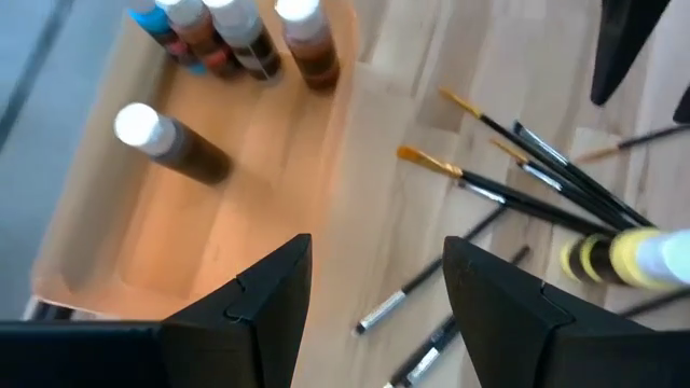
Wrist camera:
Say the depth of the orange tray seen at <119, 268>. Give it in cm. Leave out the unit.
30.0

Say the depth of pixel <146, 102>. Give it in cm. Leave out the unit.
31.1

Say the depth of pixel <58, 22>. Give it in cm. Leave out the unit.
144.7

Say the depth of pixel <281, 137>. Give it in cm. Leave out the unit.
30.8

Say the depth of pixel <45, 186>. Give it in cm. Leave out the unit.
129.4

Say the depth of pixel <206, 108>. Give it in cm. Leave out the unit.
32.2

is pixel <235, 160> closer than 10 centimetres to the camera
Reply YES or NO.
NO

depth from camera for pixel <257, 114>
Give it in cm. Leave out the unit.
31.5

